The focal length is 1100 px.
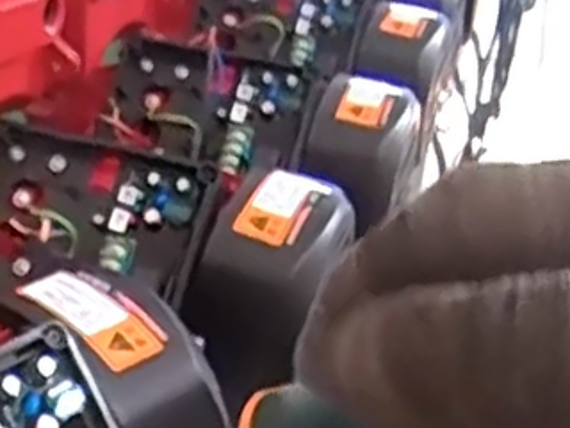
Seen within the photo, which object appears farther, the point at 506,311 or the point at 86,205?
the point at 86,205

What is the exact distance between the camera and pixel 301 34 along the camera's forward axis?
2.622ft

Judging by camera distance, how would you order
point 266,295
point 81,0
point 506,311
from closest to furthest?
point 506,311
point 266,295
point 81,0

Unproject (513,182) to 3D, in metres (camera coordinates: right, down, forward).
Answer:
(0.039, -0.005, 0.191)

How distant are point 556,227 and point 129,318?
0.269 meters

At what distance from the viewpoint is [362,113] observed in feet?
2.157

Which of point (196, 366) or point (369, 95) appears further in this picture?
point (369, 95)

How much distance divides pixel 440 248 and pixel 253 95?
47.0 centimetres

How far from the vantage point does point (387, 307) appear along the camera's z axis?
18.3 centimetres

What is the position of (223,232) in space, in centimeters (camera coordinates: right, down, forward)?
(-3.0, 0.9, 52.3)

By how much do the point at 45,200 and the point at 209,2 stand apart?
309 millimetres

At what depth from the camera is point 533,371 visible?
158mm

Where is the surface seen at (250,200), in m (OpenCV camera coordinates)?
(-0.017, -0.007, 0.539)

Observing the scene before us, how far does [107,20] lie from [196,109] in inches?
4.13

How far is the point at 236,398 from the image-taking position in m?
0.545

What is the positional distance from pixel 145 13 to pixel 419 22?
210mm

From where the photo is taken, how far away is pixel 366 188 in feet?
2.092

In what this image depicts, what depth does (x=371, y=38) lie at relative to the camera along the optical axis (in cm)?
79.1

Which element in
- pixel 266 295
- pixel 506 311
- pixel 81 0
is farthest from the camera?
pixel 81 0

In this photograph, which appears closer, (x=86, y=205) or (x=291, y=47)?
(x=86, y=205)

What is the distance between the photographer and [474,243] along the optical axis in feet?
0.623

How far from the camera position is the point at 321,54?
31.26 inches

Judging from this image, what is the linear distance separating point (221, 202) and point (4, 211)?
11.1cm
